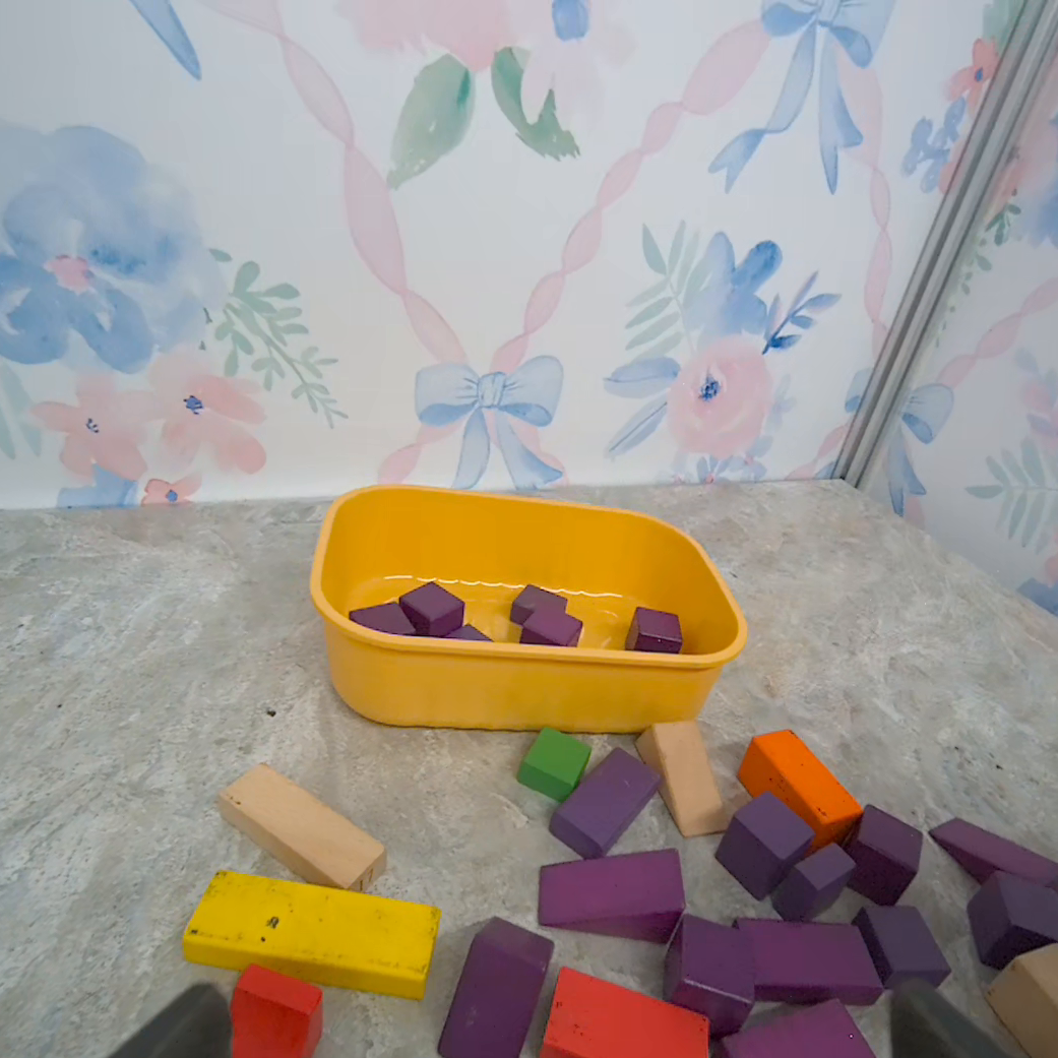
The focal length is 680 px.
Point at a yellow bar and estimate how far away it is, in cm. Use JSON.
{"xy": [335, 937], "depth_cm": 25.9}
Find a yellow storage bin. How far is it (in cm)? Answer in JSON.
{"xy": [485, 544], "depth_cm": 47.3}
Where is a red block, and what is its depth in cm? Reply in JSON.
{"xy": [620, 1035], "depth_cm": 25.2}
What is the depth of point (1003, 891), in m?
0.324
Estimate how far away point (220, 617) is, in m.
0.413
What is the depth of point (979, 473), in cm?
75.9
